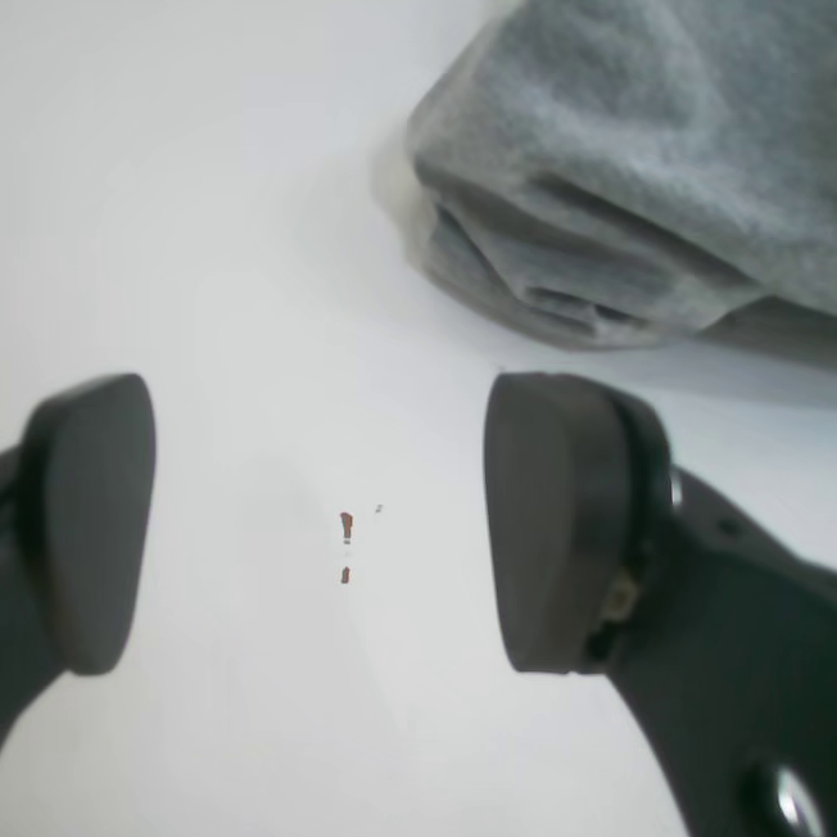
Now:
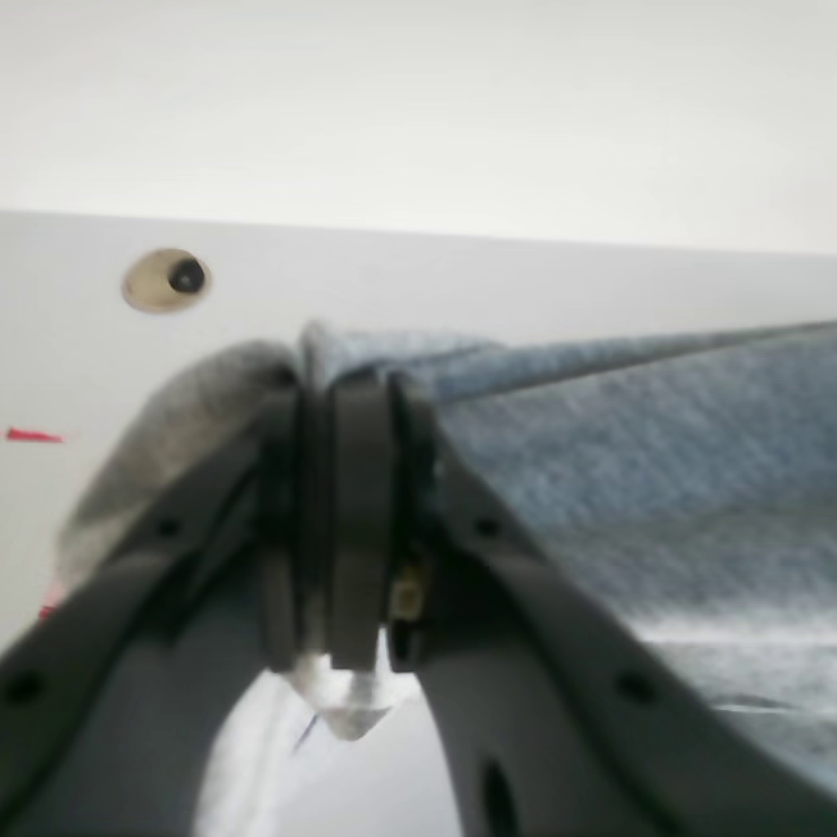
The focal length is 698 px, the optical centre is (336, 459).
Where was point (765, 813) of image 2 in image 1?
on the gripper
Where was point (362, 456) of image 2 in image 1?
moved
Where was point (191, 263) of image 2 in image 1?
out of view
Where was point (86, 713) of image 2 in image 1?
on the gripper
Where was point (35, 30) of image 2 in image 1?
out of view
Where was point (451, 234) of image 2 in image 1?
out of view
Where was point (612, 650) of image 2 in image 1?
on the gripper
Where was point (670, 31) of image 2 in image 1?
out of view
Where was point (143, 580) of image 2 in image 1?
on the gripper
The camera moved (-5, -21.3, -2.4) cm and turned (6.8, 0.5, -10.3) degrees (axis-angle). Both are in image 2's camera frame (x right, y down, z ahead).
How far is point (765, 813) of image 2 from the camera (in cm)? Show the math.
Match in image 1: it moves with the camera, so can't triangulate
Depth ≈ 5.2 cm
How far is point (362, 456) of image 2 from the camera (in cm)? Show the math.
Match in image 1: it moved, so can't triangulate
Depth ≈ 9.8 cm
